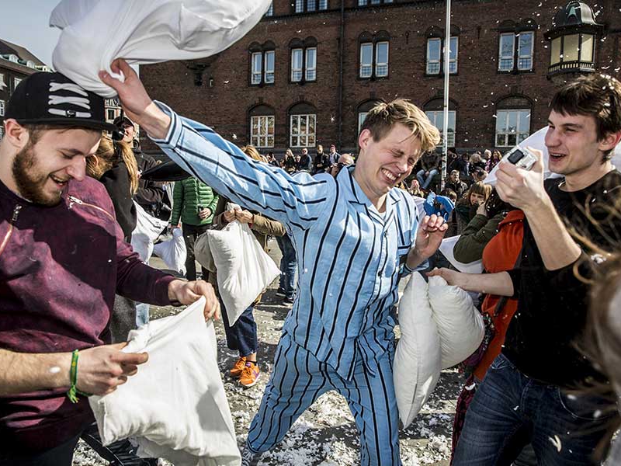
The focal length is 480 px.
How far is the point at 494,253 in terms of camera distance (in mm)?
2451

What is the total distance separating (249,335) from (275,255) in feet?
17.8

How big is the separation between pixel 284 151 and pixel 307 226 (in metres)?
23.6

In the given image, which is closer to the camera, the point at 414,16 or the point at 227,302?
the point at 227,302

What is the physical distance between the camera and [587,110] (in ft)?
6.03

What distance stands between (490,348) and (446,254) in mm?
1060

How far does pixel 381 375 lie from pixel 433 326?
34cm

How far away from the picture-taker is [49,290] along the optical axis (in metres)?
1.57

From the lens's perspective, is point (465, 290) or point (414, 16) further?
point (414, 16)

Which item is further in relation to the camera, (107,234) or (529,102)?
(529,102)

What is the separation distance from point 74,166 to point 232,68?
26434mm

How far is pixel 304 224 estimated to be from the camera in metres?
2.10

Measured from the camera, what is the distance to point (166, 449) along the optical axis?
1.83m

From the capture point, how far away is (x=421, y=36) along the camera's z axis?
912 inches

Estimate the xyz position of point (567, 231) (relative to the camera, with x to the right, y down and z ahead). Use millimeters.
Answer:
(898, -4, 1682)

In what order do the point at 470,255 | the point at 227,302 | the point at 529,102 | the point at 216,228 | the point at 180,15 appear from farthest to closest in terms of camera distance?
1. the point at 529,102
2. the point at 216,228
3. the point at 227,302
4. the point at 470,255
5. the point at 180,15

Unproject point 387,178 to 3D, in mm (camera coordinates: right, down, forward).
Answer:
(351, -249, 2183)

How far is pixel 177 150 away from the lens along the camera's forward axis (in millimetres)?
1572

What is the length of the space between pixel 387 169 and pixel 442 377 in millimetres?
2776

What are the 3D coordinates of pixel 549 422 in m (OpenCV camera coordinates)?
(0.85, 0.67, 1.71)

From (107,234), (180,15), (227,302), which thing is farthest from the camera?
(227,302)

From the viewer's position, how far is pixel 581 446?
1.63 meters

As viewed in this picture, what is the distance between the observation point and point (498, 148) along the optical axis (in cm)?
2210
